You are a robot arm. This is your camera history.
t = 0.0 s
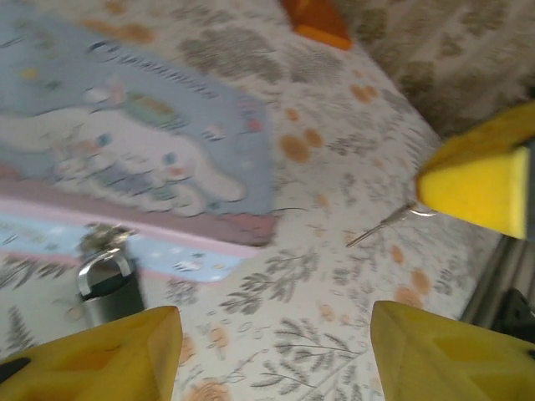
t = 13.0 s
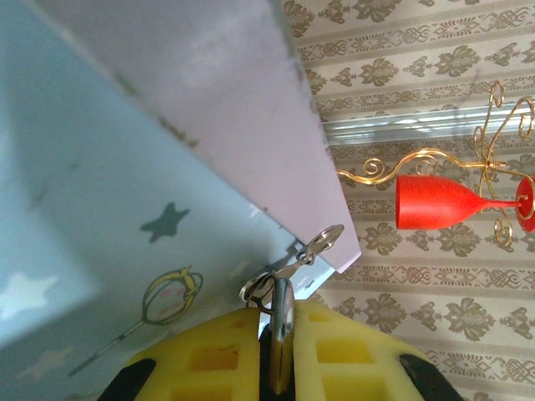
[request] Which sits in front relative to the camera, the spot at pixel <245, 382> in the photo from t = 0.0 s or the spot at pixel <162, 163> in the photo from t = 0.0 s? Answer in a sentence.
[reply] Of the spot at pixel <245, 382> in the photo from t = 0.0 s and the spot at pixel <162, 163> in the photo from t = 0.0 s, the lower depth value goes to the spot at pixel <162, 163> in the photo from t = 0.0 s.
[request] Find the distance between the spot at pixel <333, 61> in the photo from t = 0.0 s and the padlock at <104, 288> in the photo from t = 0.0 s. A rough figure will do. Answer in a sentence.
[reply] Measured in 3D, the distance from the spot at pixel <333, 61> in the photo from t = 0.0 s to the padlock at <104, 288> in the photo from t = 0.0 s is 484 millimeters.
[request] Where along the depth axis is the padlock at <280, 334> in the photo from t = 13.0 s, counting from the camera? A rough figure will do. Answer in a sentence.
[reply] The distance between the camera and the padlock at <280, 334> in the photo from t = 13.0 s comes out to 69 millimeters.
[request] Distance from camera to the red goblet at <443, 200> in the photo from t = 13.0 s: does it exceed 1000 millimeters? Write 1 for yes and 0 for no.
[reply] 0
